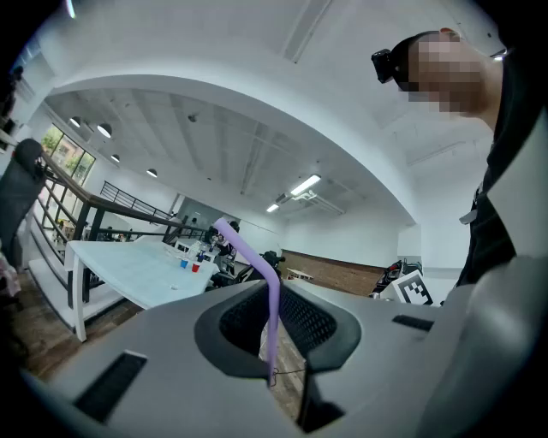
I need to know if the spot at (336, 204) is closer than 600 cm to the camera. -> yes
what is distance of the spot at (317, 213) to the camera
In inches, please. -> 195.1 in
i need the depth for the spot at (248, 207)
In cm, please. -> 641.3 cm
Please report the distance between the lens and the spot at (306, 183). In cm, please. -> 305.7 cm
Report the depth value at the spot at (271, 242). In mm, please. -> 6492 mm
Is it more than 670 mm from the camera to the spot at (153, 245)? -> yes
